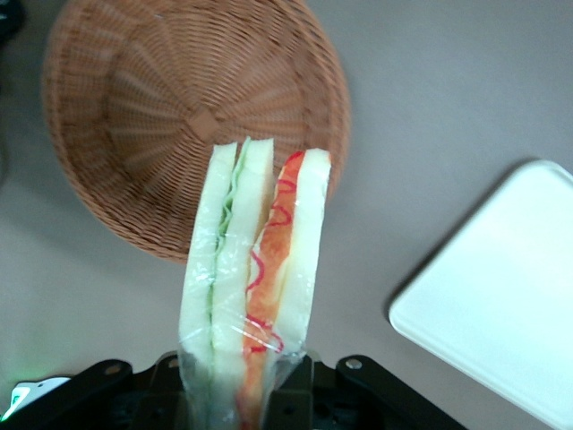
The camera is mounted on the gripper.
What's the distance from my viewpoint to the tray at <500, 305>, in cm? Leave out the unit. 44.4
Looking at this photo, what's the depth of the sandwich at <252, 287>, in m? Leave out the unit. 0.118
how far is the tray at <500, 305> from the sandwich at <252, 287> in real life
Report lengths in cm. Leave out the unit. 44.1
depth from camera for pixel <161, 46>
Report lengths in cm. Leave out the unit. 34.5
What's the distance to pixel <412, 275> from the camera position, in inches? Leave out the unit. 17.2
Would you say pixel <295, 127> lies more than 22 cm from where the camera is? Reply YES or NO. YES
